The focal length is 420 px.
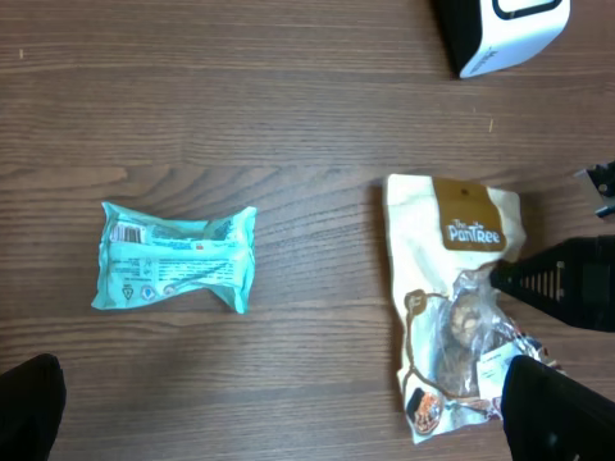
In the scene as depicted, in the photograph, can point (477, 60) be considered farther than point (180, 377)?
Yes

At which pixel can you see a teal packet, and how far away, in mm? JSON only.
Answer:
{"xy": [173, 258], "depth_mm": 313}

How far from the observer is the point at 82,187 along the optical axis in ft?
1.086

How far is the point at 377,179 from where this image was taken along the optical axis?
0.390 m

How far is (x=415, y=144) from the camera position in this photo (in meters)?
0.402

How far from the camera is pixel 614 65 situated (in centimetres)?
46.2

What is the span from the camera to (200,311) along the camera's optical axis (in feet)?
1.131

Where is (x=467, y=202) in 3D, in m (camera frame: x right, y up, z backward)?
(0.146, 0.025, -0.393)

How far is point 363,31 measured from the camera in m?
0.399

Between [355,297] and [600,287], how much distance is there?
17.8 cm

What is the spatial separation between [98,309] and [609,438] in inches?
13.37

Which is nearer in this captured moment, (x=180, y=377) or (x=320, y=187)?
(x=180, y=377)

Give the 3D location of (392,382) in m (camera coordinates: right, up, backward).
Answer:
(0.076, -0.136, -0.379)

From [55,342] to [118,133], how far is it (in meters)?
0.178

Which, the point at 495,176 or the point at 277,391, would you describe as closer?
the point at 277,391

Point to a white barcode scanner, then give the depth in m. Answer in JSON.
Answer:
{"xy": [502, 30], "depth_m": 0.360}

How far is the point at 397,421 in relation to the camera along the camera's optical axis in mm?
376

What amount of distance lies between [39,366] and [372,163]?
342 mm

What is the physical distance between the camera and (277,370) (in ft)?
1.167
